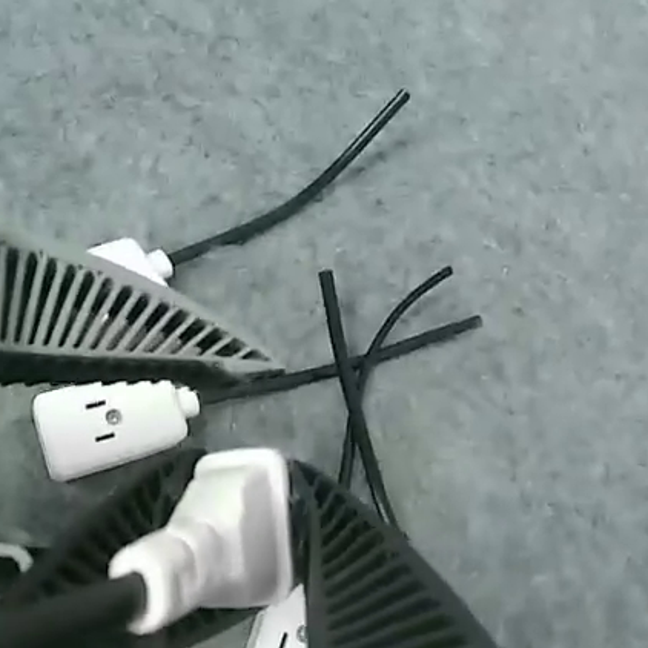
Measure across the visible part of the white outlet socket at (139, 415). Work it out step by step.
True size ~ 5.7 cm
Edges: (38, 441), (199, 400)
Size in pixels = sqrt((199 - 38)**2 + (441 - 400)**2) = 166 px
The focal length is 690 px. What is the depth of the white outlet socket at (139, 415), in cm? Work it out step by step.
Distance = focal length * true size / size in pixels = 690 * 5.7 / 166 = 23.7 cm
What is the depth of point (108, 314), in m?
0.123
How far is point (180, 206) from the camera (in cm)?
29.1
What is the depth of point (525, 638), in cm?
27.3
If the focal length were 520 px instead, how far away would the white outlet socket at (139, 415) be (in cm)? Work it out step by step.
Distance = focal length * true size / size in pixels = 520 * 5.7 / 166 = 17.9 cm
